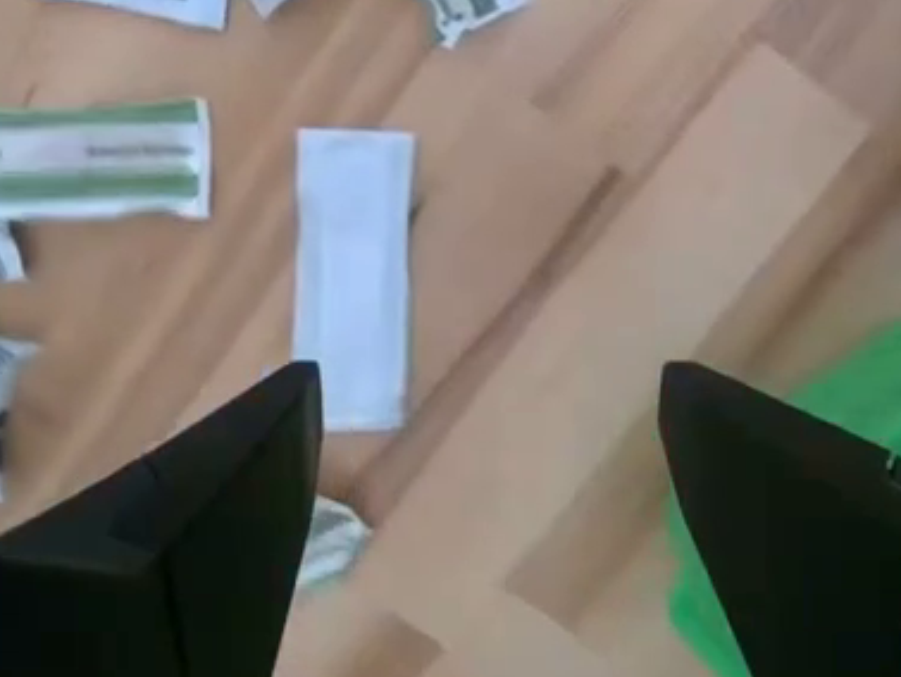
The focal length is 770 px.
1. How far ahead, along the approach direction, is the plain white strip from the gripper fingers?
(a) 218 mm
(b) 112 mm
(b) 112 mm
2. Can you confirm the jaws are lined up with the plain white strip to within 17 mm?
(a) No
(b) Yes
(a) No
